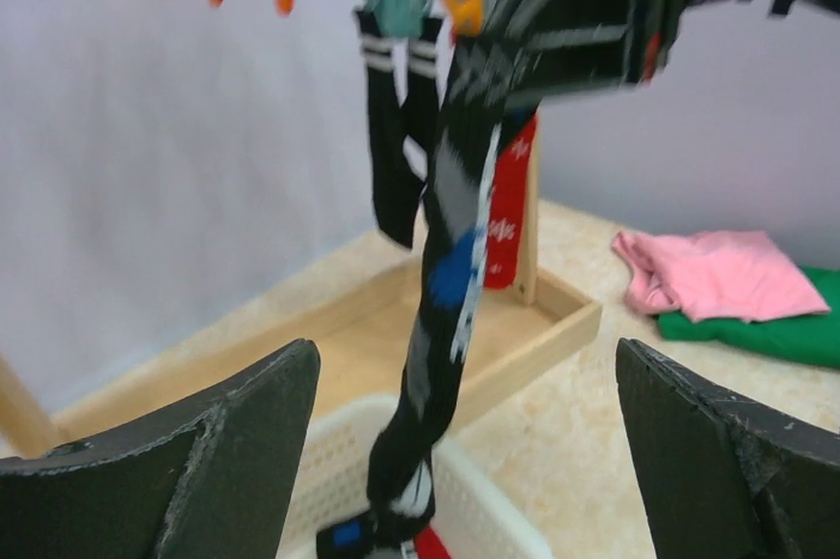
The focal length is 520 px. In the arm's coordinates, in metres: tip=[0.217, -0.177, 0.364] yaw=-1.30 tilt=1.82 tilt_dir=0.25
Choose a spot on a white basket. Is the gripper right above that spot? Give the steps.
White basket: at (489, 538)
Where the gripper would land: below the image
Gap right in the image ≈ 0.006 m
Gap up in the image ≈ 0.089 m
Image right, in the arm's axes = (cos(yaw), sin(yaw)) = (cos(-1.30), sin(-1.30)) = (0.267, -0.964)
Image up, in the arm's axes = (-sin(yaw), cos(yaw)) = (0.964, 0.267)
Move = gap right × image right + gap up × image up = 0.006 × (0.267, -0.964) + 0.089 × (0.964, 0.267) = (0.087, 0.018) m
Target = tip + move = (0.217, -0.177) + (0.087, 0.018) = (0.304, -0.159) m
Distance to move = √(0.087² + 0.018²) = 0.089 m
Lined up (within 0.02 m)? 0.089 ≥ 0.02, so no
